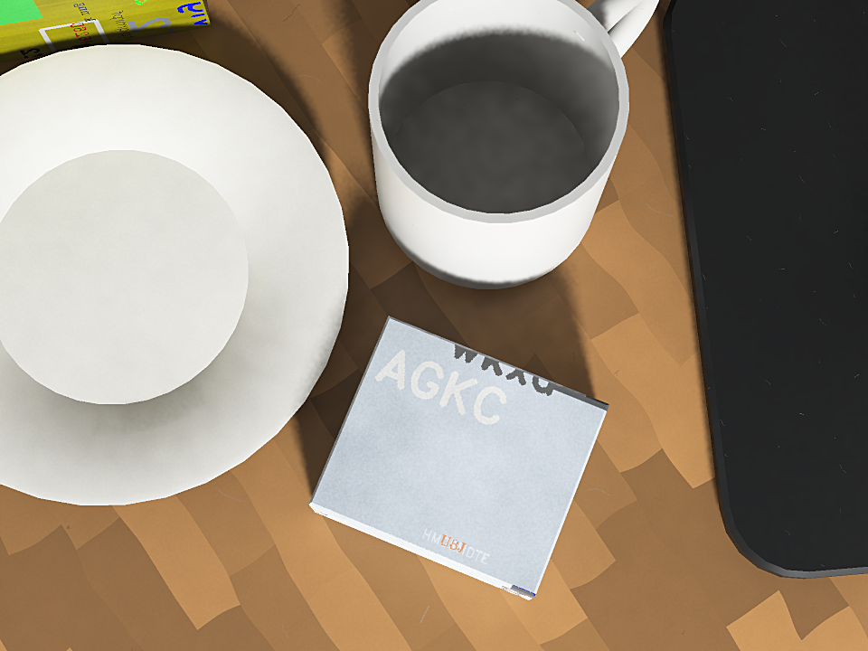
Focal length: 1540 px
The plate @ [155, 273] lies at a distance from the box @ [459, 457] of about 12.7 cm.
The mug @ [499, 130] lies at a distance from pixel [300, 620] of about 18.4 cm.
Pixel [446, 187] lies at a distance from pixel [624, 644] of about 16.8 cm.
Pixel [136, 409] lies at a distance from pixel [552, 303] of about 14.8 cm.
